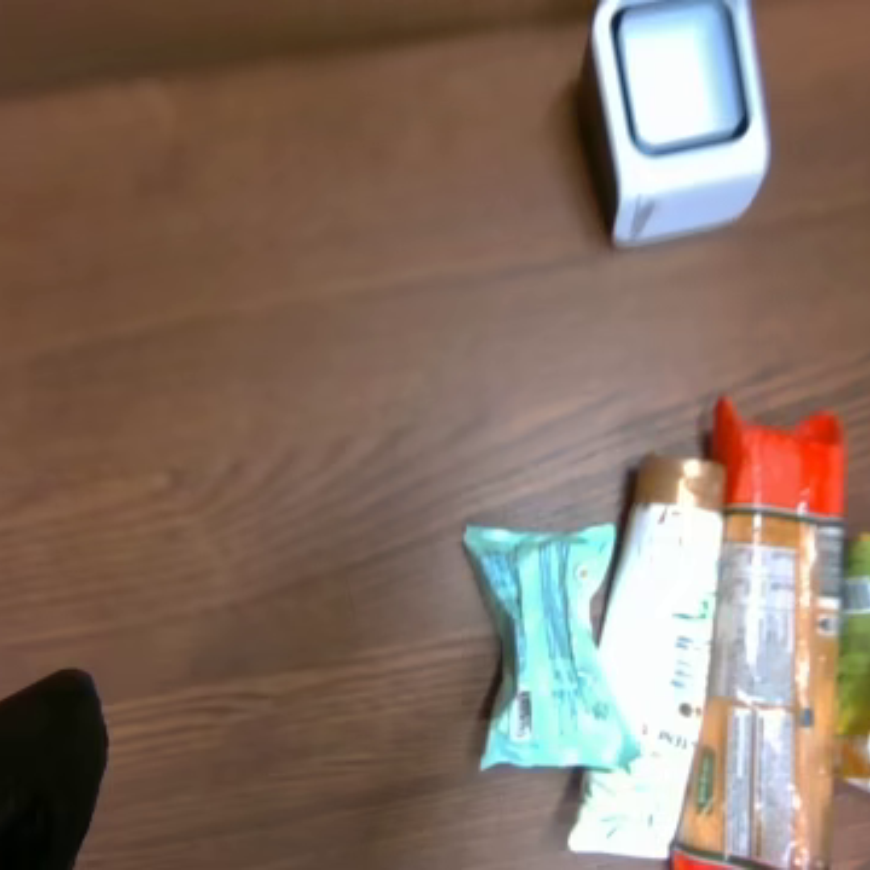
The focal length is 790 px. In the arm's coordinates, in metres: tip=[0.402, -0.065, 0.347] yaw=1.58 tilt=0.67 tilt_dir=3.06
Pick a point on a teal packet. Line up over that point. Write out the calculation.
Teal packet: at (557, 721)
Where the gripper would land: (454, 628)
Gap right in the image ≈ 0.053 m
Gap up in the image ≈ -0.044 m
Image right, in the arm's axes = (cos(yaw), sin(yaw)) = (cos(1.58), sin(1.58)) = (-0.009, 1.000)
Image up, in the arm's axes = (-sin(yaw), cos(yaw)) = (-1.000, -0.009)
Move = gap right × image right + gap up × image up = 0.053 × (-0.009, 1.000) + (-0.044) × (-1.000, -0.009) = (0.044, 0.053) m
Goal = tip + move = (0.402, -0.065) + (0.044, 0.053) = (0.446, -0.012) m
Length of the move = √(0.044² + 0.053²) = 0.069 m
Lined up before the move (within 0.02 m)? 0.069 ≥ 0.02, so no
